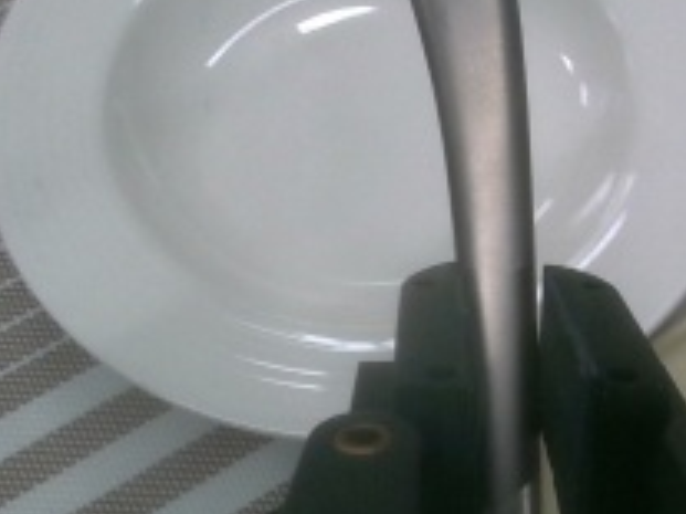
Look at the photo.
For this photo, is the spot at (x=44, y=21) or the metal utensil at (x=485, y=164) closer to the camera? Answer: metal utensil at (x=485, y=164)
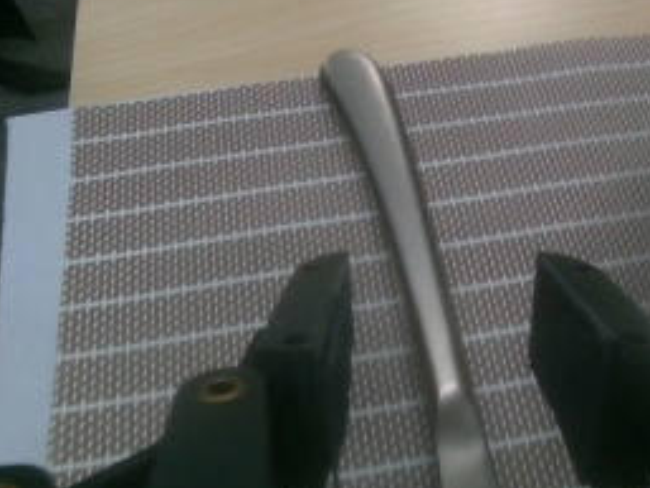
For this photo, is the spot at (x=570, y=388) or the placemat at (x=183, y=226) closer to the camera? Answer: spot at (x=570, y=388)
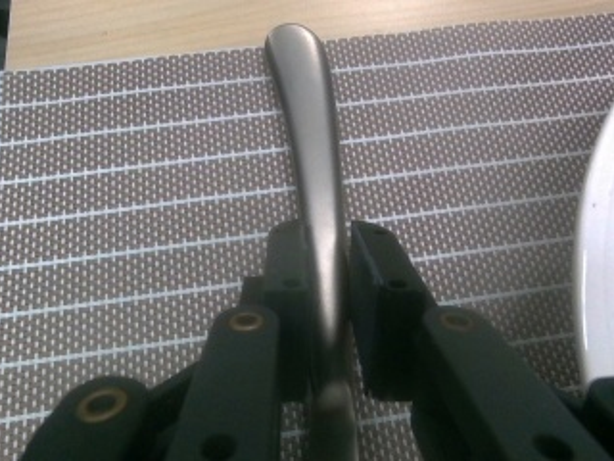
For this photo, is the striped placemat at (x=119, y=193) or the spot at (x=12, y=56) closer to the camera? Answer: striped placemat at (x=119, y=193)
